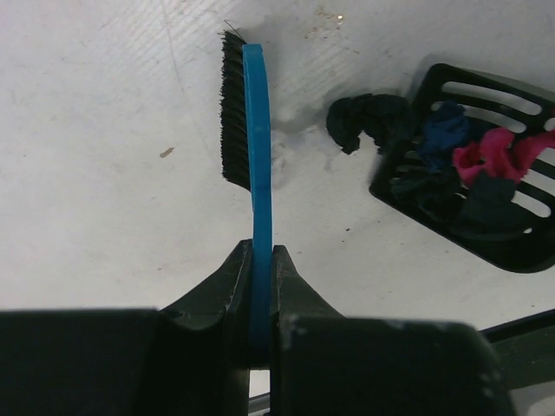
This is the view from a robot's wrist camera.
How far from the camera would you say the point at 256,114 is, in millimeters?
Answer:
The point at 256,114 sits about 140 mm away.
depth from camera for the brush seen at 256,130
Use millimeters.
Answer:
Maybe 140 mm.
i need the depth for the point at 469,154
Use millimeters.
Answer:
Maybe 176 mm.
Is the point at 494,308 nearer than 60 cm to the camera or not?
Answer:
Yes.
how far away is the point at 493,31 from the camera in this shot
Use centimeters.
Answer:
17.3 cm or so.
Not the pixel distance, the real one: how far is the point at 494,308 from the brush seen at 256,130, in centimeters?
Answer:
The distance is about 32.3 cm.
